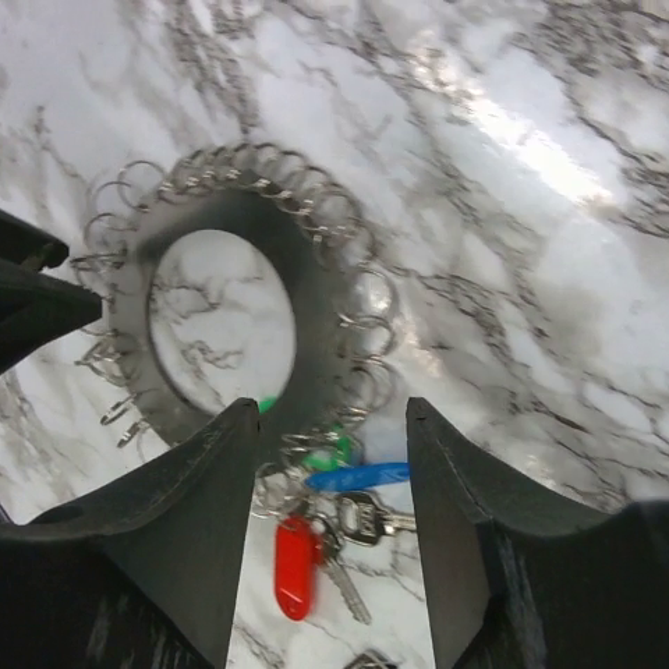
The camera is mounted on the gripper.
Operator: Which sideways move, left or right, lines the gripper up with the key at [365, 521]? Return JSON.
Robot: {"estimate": "right"}
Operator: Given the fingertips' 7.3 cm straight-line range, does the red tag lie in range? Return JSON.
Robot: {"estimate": false}
